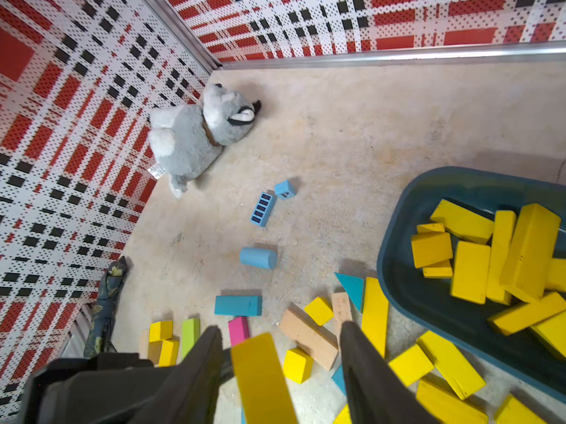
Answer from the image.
### Please compute the straight-line distance between the surface at (x=59, y=76) and the surface at (x=63, y=210).
(a) 27.2 centimetres
(b) 14.3 centimetres
a

### Please compute the straight-line distance between the surface at (x=103, y=334) and the surface at (x=416, y=262).
(a) 111.0 centimetres
(b) 64.6 centimetres
b

### Please compute the straight-line distance between the surface at (x=56, y=299) and the surface at (x=481, y=168).
(a) 90.2 centimetres
(b) 46.4 centimetres
(c) 23.8 centimetres
a

### What distance is the surface at (x=56, y=299) from the camera at?
(a) 58.1 centimetres
(b) 28.3 centimetres
a

### Which of these two is further from the camera: the surface at (x=416, y=262), the surface at (x=59, y=76)?
(a) the surface at (x=59, y=76)
(b) the surface at (x=416, y=262)
a

### Along the viewing direction, how far away is the surface at (x=63, y=210)?
(a) 26.6 centimetres
(b) 54.4 centimetres
b

### What's the distance to the surface at (x=481, y=168) from the camera position?
(a) 31.5 centimetres
(b) 54.0 centimetres
a

